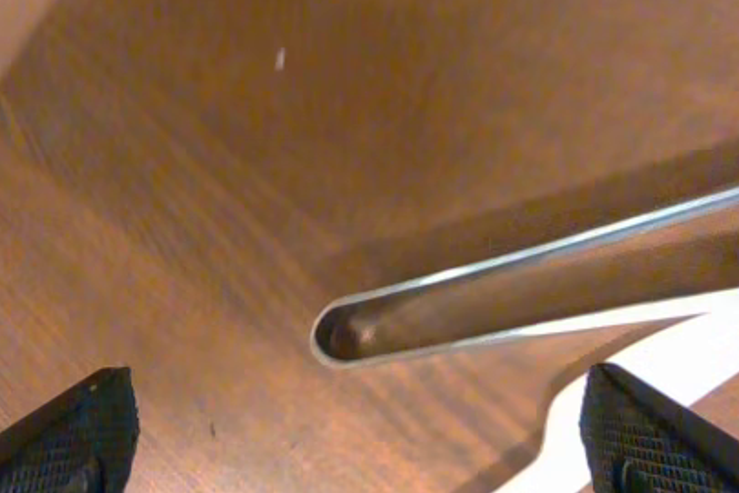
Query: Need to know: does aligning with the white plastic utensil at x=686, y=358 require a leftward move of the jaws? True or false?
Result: False.
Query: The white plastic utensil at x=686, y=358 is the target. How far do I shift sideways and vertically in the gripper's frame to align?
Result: 3.8 inches to the right and 1.9 inches down.
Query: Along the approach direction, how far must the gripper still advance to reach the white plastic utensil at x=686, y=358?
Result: About 2.5 inches.
